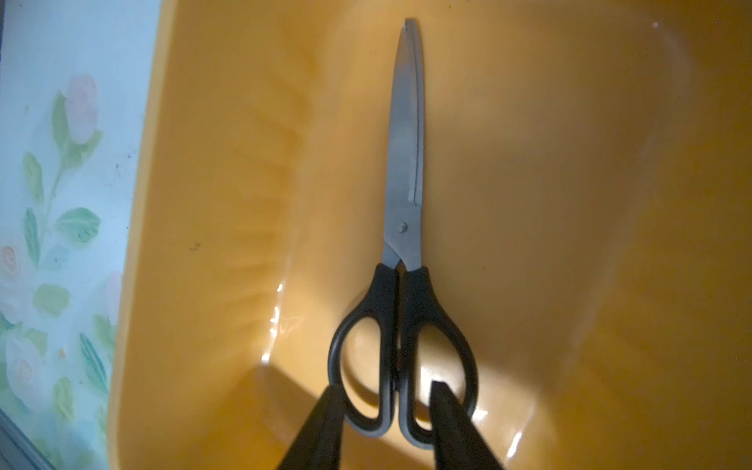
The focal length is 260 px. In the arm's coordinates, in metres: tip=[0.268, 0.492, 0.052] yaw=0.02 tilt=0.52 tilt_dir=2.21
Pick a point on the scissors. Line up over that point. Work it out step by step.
Scissors: pixel (424, 312)
Spot straight below the gripper: (396, 366)
Offset right in the image ≈ 0.011 m
Offset up in the image ≈ 0.023 m
Image right, in the arm's axes = (cos(yaw), sin(yaw)) = (cos(0.02), sin(0.02)) = (1.000, 0.020)
Image up, in the arm's axes = (-sin(yaw), cos(yaw)) = (-0.020, 1.000)
Move = offset right × image right + offset up × image up = 0.011 × (1.000, 0.020) + 0.023 × (-0.020, 1.000) = (0.011, 0.023) m
Goal = tip + move = (0.268, 0.492) + (0.011, 0.023) = (0.279, 0.515) m
Length of the move = √(0.011² + 0.023²) = 0.025 m
Already lined up (within 0.02 m)? 0.025 ≥ 0.02, so no
